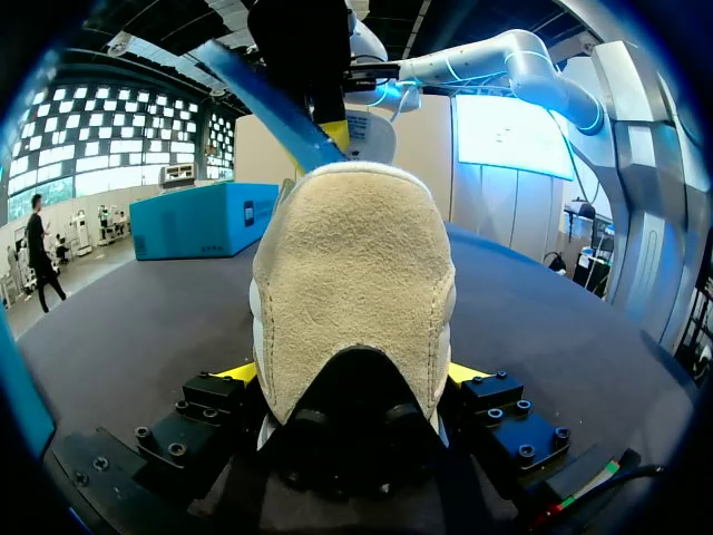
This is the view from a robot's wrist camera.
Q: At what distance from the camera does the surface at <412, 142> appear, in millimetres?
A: about 1930 millimetres
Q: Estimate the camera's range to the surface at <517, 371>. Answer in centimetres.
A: about 13.6 centimetres
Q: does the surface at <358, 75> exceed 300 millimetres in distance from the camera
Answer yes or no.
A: no
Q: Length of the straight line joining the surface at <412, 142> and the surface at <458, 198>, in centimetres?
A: about 69.7 centimetres
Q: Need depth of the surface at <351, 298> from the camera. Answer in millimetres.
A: about 70 millimetres
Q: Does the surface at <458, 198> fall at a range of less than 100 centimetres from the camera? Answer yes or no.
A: no
